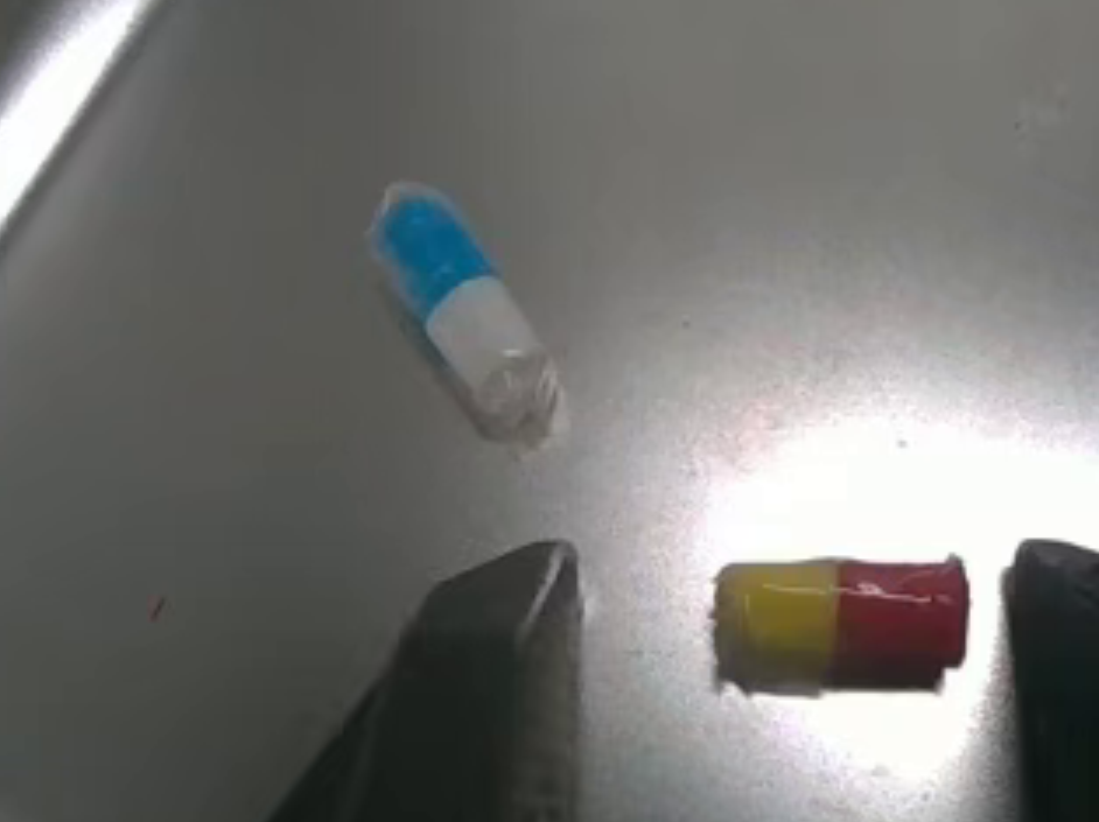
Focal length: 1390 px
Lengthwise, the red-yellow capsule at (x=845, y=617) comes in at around 1.9 centimeters.
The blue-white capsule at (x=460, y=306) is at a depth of 10.8 centimeters.
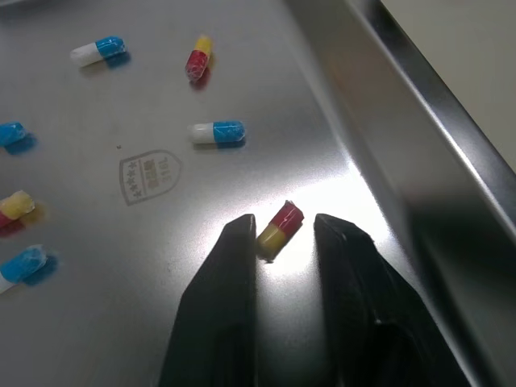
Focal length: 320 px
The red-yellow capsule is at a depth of 10.1 centimeters.
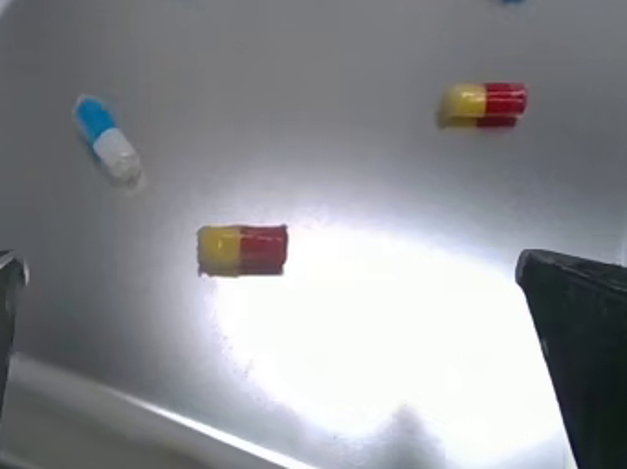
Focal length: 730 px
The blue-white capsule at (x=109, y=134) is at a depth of 15.6 centimeters.
